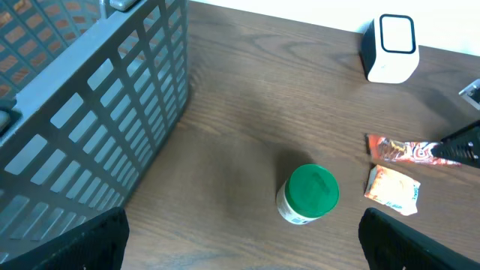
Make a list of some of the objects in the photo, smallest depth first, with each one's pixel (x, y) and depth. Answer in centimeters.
1. gray plastic basket: [92, 122], 19.4 cm
2. white jar with green lid: [312, 191], 31.0 cm
3. small orange white packet: [391, 188], 37.4 cm
4. white black box: [389, 50], 47.0 cm

